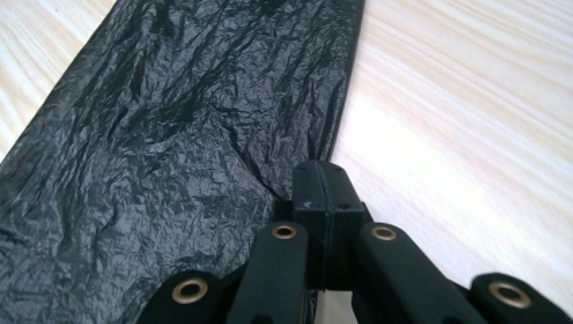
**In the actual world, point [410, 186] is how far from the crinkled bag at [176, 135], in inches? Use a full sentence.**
The distance from point [410, 186] to the crinkled bag at [176, 135] is 4.1 inches.

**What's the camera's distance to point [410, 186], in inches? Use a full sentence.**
Point [410, 186] sits 4.7 inches from the camera.

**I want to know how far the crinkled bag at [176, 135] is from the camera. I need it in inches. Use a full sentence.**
In camera coordinates, the crinkled bag at [176, 135] has a depth of 5.3 inches.

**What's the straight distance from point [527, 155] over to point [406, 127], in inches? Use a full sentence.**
The 3D distance between point [527, 155] and point [406, 127] comes to 2.0 inches.

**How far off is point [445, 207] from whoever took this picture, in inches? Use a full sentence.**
The depth of point [445, 207] is 4.5 inches.

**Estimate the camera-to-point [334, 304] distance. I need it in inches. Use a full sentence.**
Measured from the camera, point [334, 304] is 3.1 inches away.

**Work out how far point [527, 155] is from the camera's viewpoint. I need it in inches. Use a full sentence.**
Seen from the camera, point [527, 155] lies at a depth of 4.9 inches.

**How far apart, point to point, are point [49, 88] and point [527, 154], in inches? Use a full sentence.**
Taking depth into account, point [49, 88] and point [527, 154] are 8.4 inches apart.

